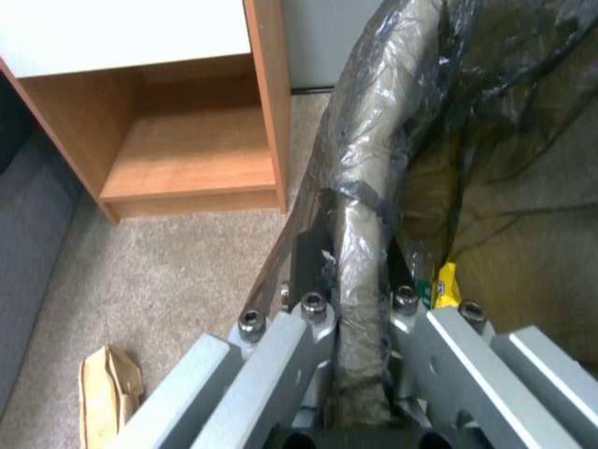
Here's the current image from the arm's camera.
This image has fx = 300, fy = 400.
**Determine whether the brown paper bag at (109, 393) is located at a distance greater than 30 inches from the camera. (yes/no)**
no

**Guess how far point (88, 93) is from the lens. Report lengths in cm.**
59.9 centimeters

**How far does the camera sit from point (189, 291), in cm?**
58.0 centimeters

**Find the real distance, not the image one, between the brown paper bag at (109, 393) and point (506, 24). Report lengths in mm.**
560 millimeters

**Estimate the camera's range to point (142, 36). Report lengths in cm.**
41.5 centimeters

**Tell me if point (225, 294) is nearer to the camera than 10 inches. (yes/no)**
no

